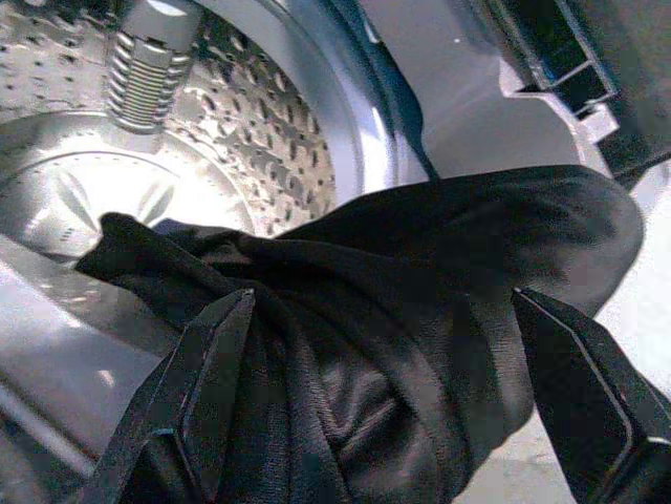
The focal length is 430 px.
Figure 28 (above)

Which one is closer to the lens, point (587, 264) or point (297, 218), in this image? point (587, 264)
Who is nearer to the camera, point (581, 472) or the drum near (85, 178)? point (581, 472)
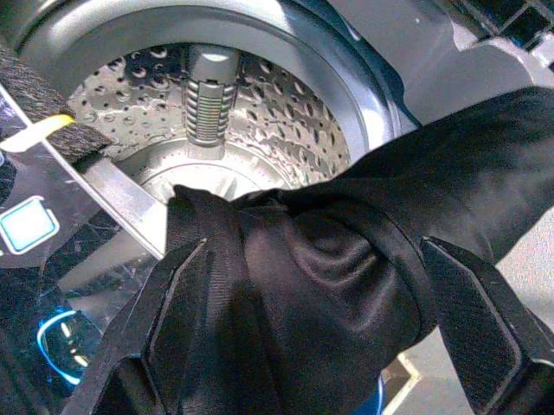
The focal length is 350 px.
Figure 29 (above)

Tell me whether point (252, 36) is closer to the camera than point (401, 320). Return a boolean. false
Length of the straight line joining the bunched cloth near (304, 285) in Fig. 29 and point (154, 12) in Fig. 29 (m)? about 0.381 meters
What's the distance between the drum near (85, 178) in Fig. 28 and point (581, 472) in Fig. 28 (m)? about 0.580 meters
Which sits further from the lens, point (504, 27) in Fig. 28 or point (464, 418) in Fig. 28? point (504, 27) in Fig. 28
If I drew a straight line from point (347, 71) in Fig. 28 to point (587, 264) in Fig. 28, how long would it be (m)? about 0.259 meters
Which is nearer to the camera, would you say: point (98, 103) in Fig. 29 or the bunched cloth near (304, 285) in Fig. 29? the bunched cloth near (304, 285) in Fig. 29
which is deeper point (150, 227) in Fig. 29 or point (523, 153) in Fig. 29 point (523, 153) in Fig. 29
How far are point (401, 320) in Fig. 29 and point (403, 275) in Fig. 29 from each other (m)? about 0.017 meters
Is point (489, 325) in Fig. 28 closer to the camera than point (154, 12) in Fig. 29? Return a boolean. true
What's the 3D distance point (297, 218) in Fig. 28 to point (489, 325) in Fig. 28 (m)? about 0.386 meters
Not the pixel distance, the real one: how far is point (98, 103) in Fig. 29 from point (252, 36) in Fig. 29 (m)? about 0.222 meters
